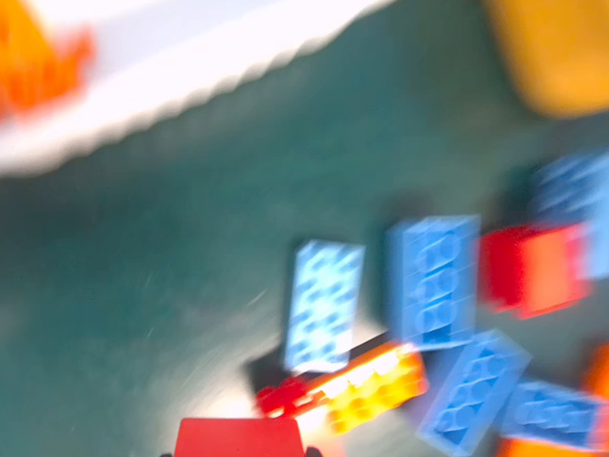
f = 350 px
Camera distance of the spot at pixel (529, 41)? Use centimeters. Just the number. 21.1
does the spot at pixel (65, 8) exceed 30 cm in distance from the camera no
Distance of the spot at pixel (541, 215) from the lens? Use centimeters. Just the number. 24.7
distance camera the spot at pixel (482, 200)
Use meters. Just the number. 0.240
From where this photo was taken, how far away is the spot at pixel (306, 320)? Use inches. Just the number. 7.6
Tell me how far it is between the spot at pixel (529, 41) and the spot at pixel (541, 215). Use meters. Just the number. 0.094
